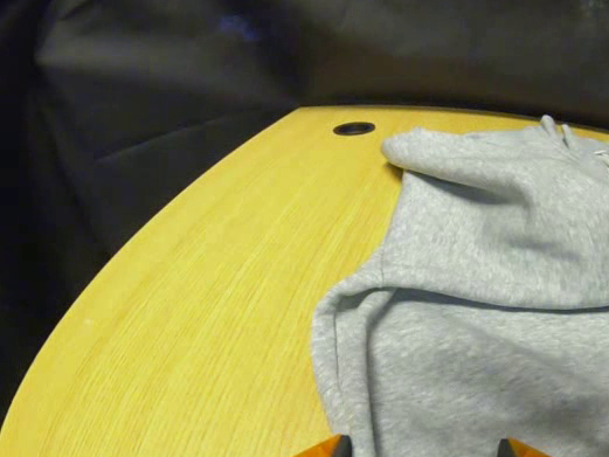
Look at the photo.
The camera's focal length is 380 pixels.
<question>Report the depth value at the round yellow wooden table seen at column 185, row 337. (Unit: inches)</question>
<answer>8.4</answer>
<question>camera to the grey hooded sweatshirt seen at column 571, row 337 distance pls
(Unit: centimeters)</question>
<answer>13.9</answer>
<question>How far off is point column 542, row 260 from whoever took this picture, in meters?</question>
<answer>0.171</answer>
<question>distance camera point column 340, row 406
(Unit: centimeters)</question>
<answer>13.9</answer>
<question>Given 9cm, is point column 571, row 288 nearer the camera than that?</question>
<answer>no</answer>
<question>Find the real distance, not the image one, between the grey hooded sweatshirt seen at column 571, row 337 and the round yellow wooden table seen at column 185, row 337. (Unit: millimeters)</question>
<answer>216</answer>
